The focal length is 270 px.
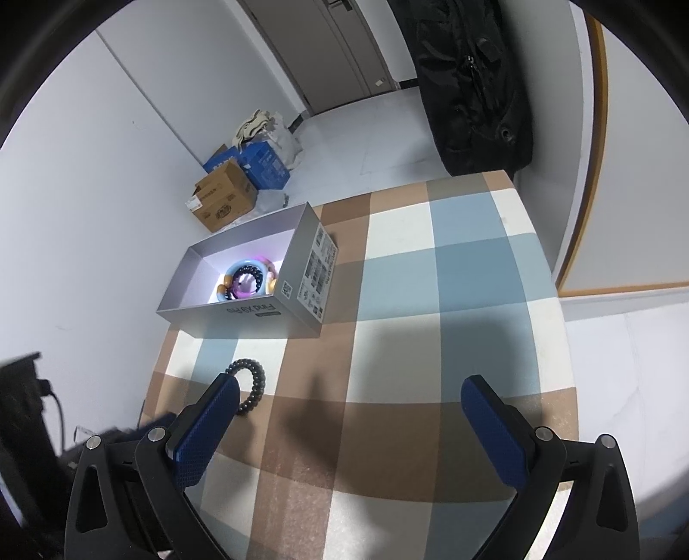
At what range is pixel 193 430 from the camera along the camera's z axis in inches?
2.59

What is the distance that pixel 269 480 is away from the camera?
0.507ft

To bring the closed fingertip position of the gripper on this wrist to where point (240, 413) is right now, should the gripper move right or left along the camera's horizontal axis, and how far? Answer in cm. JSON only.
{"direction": "left", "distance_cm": 9.5}

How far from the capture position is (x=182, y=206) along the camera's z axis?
3.327 ft

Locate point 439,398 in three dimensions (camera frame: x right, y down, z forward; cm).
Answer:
(5.3, 6.0, 14.7)

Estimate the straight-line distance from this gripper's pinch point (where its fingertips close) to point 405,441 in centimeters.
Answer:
5.9

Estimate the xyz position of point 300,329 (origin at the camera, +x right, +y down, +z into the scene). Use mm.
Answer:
(-40, 23, 202)

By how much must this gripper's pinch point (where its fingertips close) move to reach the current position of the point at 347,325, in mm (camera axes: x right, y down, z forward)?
(-5, -16, 76)

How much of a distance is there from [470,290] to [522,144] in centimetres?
31.1

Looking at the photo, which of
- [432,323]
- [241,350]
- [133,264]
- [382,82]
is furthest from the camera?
[382,82]

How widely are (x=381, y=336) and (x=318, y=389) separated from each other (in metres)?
0.060

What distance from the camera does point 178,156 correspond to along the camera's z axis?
953mm

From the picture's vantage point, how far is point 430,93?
0.299 meters

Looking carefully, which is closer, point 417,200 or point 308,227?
point 308,227

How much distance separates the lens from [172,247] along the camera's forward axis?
38.11 inches

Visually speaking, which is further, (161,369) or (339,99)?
(339,99)

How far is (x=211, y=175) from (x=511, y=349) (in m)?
1.296

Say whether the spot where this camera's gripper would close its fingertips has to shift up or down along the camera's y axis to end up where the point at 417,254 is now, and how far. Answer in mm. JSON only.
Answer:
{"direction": "up", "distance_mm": 74}

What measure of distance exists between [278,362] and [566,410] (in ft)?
0.704

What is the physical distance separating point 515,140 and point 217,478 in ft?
1.730

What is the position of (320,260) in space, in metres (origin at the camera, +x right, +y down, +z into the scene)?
(-0.027, -0.032, 0.222)

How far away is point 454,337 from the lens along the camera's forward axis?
0.540 feet

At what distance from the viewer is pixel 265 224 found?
0.786 feet

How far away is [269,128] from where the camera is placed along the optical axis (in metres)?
1.196

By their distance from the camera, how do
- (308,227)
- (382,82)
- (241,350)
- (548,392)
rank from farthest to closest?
1. (382,82)
2. (241,350)
3. (308,227)
4. (548,392)

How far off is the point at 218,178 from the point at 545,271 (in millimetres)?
1141

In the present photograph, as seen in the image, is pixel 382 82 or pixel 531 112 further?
pixel 382 82
